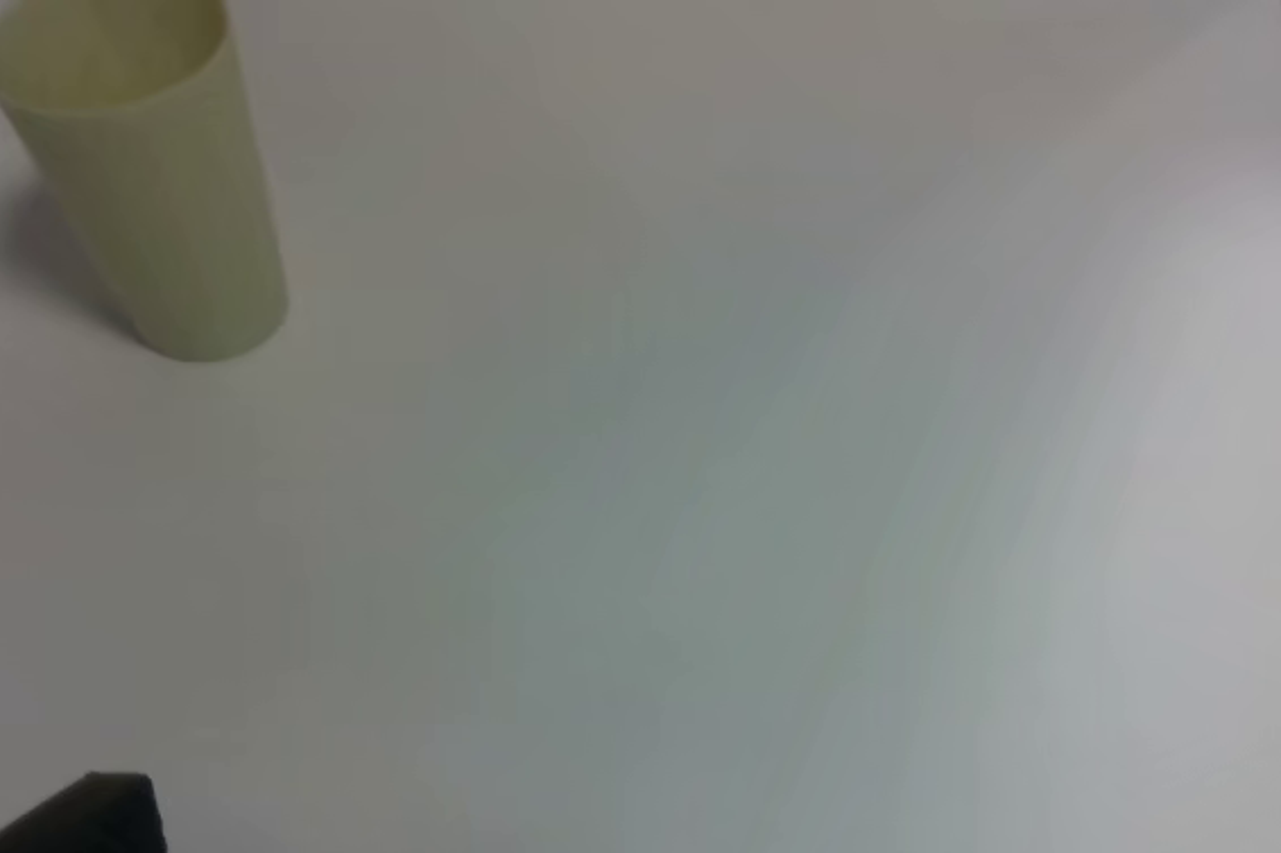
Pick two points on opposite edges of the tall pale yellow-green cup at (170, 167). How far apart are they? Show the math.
True size ≈ 5.9 cm
Edge pixels: (52, 195), (257, 148)
Size in the image = sqrt((257 - 52)^2 + (195 - 148)^2) = 210 px
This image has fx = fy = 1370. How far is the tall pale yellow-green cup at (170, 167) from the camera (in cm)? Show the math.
Depth = focal length * true size / size in the image = 1370 * 5.9 / 210 = 38.5 cm
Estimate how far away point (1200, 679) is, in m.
0.429
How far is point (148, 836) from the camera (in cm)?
11.3
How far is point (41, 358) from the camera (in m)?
0.470
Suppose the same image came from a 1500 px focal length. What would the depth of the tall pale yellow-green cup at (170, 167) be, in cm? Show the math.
Depth = focal length * true size / size in the image = 1500 * 5.9 / 210 = 42.1 cm
